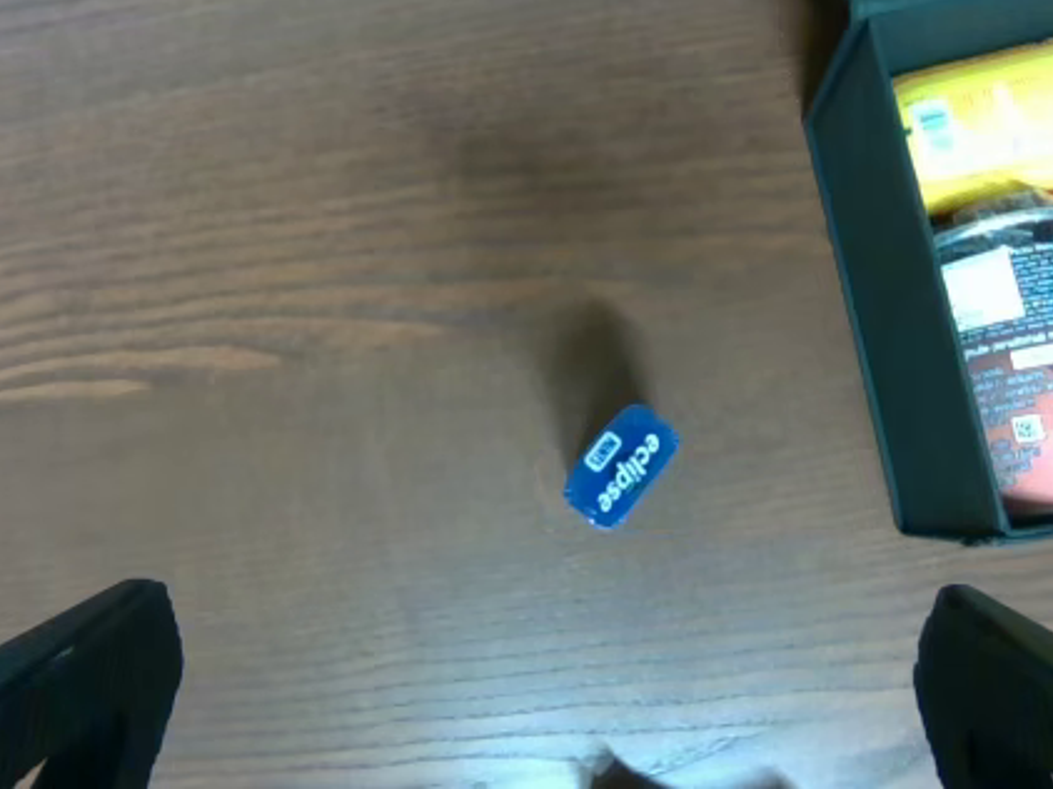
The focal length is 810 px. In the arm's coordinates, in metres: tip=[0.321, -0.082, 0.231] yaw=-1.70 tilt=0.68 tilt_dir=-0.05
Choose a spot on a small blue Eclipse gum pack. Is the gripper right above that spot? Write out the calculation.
Small blue Eclipse gum pack: at (625, 460)
Spot straight below the gripper: (573, 554)
Error right in the image ≈ 0.018 m
Error up in the image ≈ 0.032 m
Image right, in the arm's axes = (cos(yaw), sin(yaw)) = (cos(-1.70), sin(-1.70)) = (-0.129, -0.992)
Image up, in the arm's axes = (-sin(yaw), cos(yaw)) = (0.992, -0.129)
Move = error right × image right + error up × image up = 0.018 × (-0.129, -0.992) + 0.032 × (0.992, -0.129) = (0.029, -0.022) m
Target = tip + move = (0.321, -0.082) + (0.029, -0.022) = (0.350, -0.104) m
Distance to move = √(0.029² + (-0.022)²) = 0.036 m
Lined up (within 0.02 m)? 0.036 ≥ 0.02, so no
